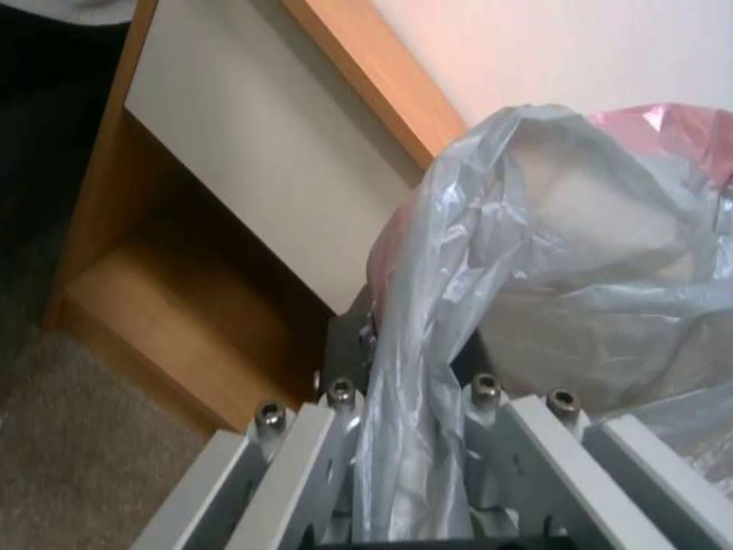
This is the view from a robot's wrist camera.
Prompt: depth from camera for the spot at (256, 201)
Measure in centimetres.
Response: 35.3 centimetres

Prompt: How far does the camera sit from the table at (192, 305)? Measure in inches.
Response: 21.0 inches

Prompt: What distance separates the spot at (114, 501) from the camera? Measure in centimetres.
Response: 41.6 centimetres

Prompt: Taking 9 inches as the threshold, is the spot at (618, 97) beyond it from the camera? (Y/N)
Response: Y

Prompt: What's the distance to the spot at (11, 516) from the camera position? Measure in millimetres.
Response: 358 millimetres

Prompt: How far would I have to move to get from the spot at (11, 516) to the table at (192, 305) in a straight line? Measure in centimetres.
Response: 24.6 centimetres

